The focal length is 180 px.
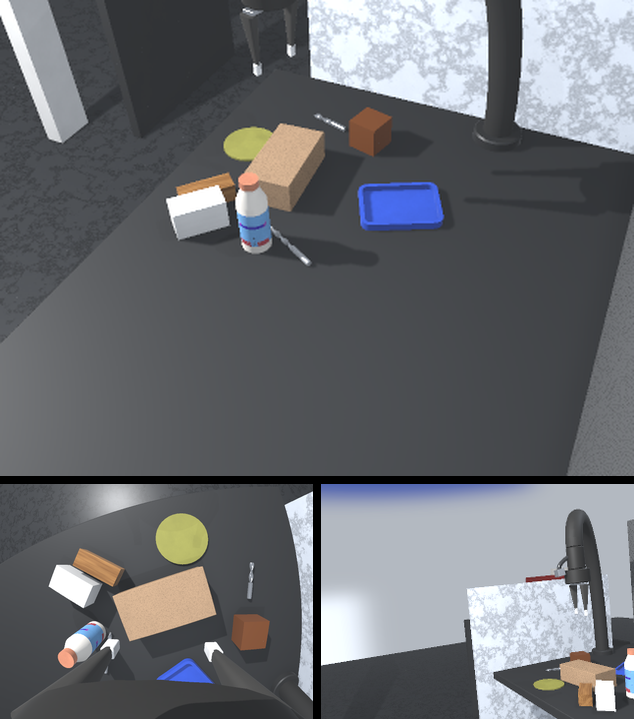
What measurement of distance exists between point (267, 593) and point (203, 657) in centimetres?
20.1

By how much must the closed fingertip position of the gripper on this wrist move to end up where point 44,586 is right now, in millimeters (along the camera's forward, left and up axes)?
(238, 268, 71)

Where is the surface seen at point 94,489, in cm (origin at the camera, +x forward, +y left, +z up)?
(93.8, 38.8, 68.7)

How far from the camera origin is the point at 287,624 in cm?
35.8

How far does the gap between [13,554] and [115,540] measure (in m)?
1.219

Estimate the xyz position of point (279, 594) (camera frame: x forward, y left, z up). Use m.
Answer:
(0.348, -0.275, 0.016)

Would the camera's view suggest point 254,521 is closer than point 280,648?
Yes

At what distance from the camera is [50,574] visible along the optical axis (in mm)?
370

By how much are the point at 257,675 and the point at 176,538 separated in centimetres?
37.9

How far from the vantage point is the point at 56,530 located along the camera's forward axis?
0.994 meters

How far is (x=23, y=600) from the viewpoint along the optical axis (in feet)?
1.267

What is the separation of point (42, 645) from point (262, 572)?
1.819 ft

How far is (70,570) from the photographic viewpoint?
0.325 meters

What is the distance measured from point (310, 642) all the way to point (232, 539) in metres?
0.558

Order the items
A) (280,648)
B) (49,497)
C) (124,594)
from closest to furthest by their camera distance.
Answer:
(124,594) < (280,648) < (49,497)

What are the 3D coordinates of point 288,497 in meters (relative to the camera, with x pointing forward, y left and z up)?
(0.861, -0.880, 0.704)

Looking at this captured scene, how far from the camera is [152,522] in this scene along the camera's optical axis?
33.9 centimetres

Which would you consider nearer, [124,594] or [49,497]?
[124,594]

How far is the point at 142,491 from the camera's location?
0.930m

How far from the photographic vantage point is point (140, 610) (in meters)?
0.313

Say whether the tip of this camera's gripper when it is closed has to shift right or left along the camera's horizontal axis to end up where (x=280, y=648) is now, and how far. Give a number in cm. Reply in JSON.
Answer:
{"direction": "right", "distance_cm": 30.3}

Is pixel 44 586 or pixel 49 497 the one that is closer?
pixel 44 586

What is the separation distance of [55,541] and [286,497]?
4.373 ft

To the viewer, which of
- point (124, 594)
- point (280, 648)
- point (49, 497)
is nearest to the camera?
point (124, 594)

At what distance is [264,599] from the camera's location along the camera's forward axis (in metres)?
0.352

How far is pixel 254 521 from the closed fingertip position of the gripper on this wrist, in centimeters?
34.2
